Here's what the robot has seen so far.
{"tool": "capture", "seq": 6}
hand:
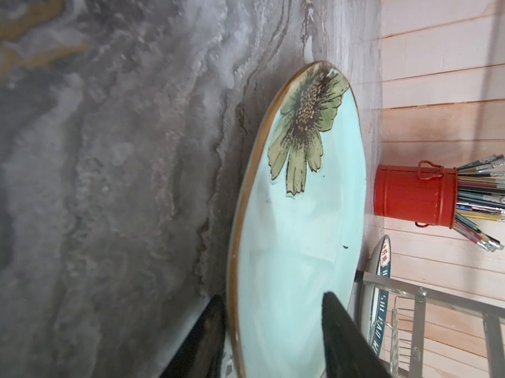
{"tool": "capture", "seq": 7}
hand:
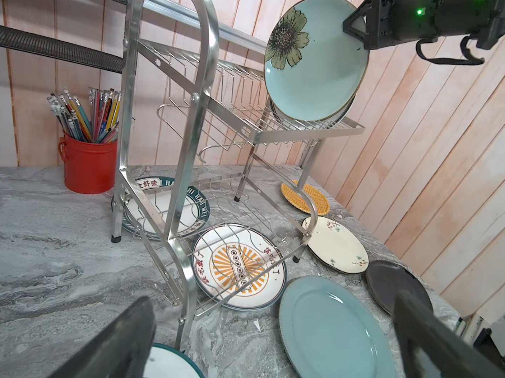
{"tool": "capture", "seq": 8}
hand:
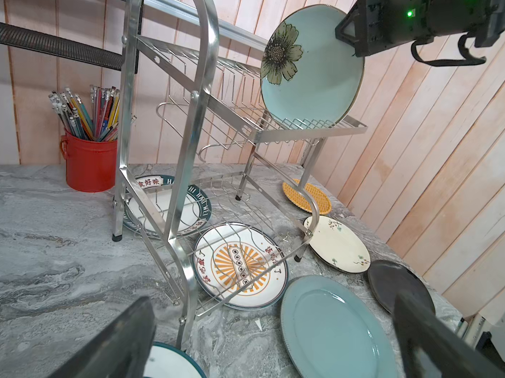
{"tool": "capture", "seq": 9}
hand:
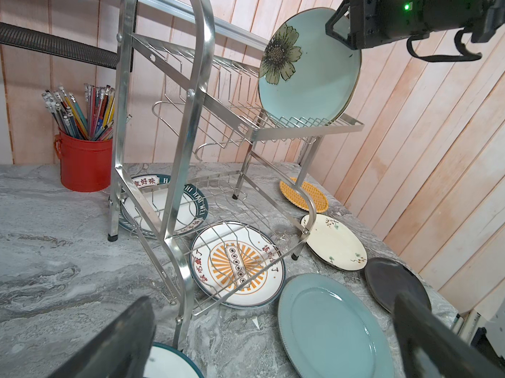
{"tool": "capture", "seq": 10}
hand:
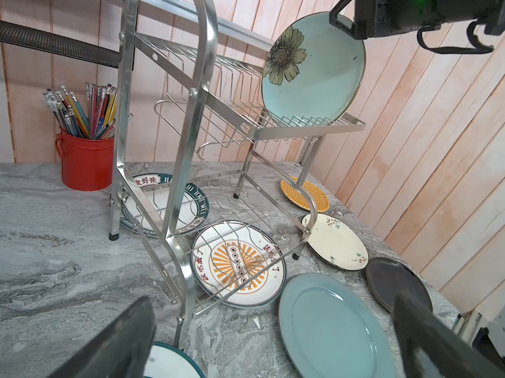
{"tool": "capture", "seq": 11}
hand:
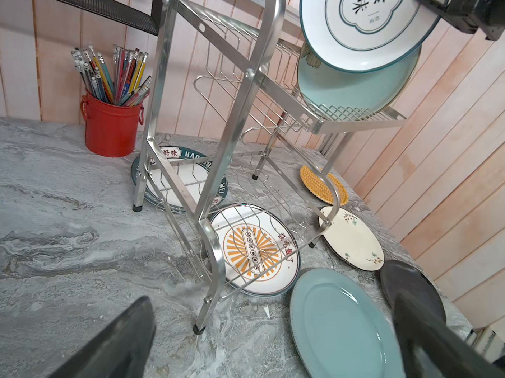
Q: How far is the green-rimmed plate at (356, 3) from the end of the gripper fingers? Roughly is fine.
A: About 41 centimetres
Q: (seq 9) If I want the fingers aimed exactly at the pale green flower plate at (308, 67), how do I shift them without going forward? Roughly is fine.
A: Right by 7 centimetres / up by 5 centimetres
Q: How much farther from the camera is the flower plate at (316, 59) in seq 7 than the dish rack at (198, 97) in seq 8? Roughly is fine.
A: 21 centimetres
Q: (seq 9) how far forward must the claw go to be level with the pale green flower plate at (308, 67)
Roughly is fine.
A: About 42 centimetres
